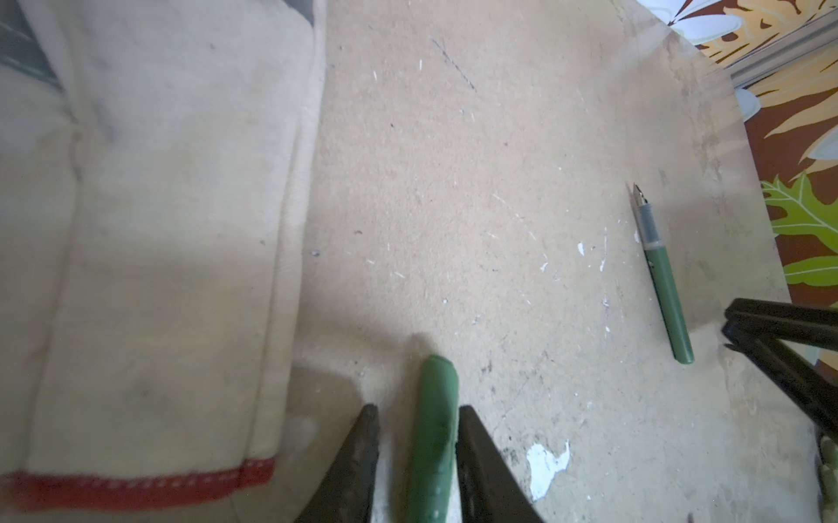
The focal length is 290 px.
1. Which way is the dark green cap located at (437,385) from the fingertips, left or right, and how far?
Right 0.7 centimetres
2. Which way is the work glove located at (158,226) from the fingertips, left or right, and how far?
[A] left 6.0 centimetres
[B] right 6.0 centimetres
A
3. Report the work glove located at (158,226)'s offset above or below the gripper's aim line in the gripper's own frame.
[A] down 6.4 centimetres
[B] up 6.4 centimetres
B
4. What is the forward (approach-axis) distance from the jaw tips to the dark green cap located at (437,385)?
1.0 centimetres
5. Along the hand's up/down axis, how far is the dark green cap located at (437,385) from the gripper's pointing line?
Up 0.5 centimetres
